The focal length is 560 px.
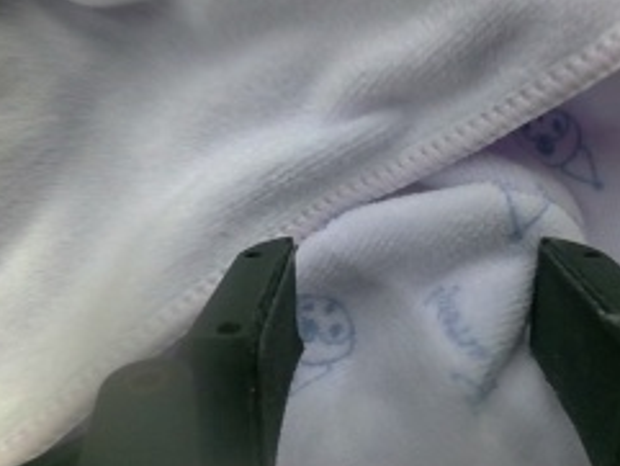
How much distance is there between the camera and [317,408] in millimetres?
105

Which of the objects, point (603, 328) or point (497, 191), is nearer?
point (603, 328)

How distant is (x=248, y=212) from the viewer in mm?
135

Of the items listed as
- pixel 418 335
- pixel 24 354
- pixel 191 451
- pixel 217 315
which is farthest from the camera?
pixel 24 354

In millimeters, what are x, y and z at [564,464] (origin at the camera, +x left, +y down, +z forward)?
(-42, 38, 87)

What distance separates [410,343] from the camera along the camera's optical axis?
10.5 centimetres

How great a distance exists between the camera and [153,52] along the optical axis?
196mm

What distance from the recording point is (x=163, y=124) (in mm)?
184

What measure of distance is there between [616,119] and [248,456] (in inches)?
3.89

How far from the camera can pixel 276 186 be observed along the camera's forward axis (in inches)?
5.18

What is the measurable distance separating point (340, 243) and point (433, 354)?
0.029 meters

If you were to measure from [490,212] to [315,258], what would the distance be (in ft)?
0.121

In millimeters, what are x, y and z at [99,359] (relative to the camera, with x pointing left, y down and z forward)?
(46, 28, 128)

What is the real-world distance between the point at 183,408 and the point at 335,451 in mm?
43

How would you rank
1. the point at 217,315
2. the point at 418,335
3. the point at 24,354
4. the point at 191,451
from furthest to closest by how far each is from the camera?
the point at 24,354, the point at 418,335, the point at 217,315, the point at 191,451

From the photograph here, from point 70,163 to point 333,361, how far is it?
12.0 cm

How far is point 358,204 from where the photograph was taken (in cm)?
12.4

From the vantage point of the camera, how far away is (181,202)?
0.496 feet

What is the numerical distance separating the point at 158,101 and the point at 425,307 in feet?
0.404

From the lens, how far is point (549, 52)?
0.317ft

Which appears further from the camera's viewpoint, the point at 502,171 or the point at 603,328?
the point at 502,171

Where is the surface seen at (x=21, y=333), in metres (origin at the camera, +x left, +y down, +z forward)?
(0.074, 0.026, 0.152)

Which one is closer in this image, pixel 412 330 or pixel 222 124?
pixel 412 330
